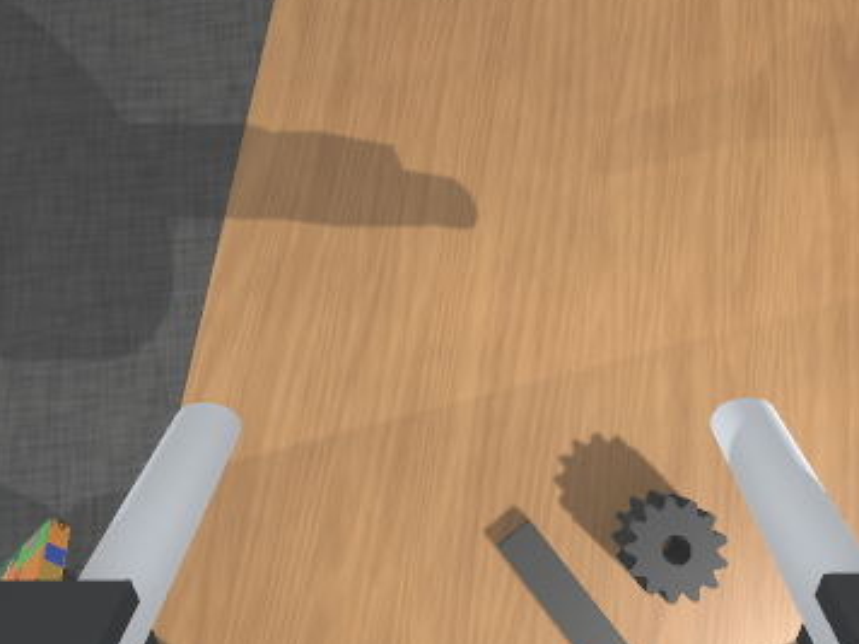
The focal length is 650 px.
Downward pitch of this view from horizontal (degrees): 79
